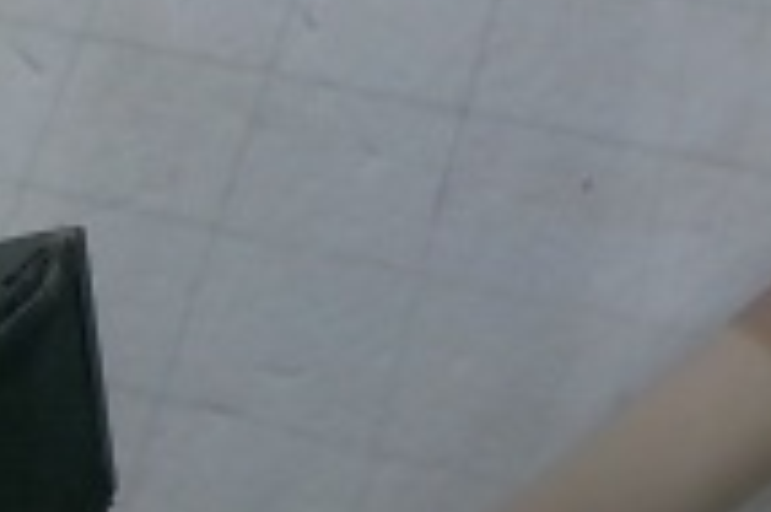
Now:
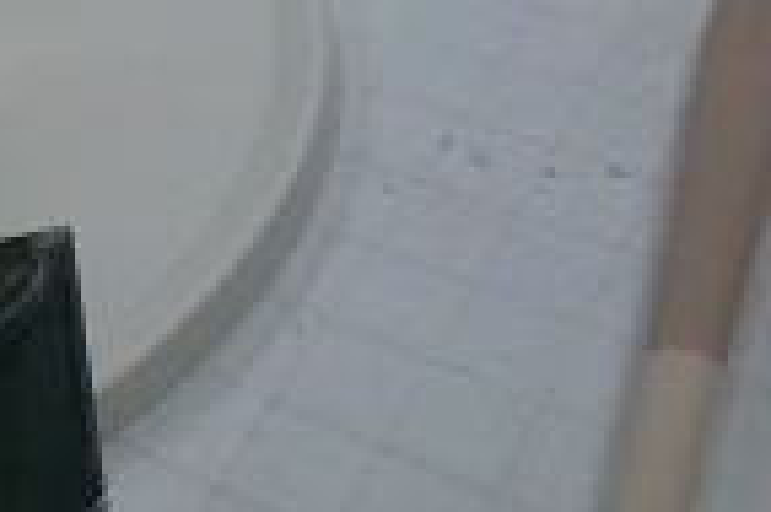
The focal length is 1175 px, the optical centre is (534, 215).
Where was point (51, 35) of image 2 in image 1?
out of view
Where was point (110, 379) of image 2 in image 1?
out of view
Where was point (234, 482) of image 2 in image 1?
out of view
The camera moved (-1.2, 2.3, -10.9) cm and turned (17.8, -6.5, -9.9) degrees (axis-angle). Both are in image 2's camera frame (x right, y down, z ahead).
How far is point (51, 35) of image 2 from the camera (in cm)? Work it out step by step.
In image 1: out of view, so can't triangulate
Depth ≈ 27.5 cm
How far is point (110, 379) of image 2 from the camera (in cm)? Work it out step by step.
In image 1: out of view, so can't triangulate
Depth ≈ 21.4 cm
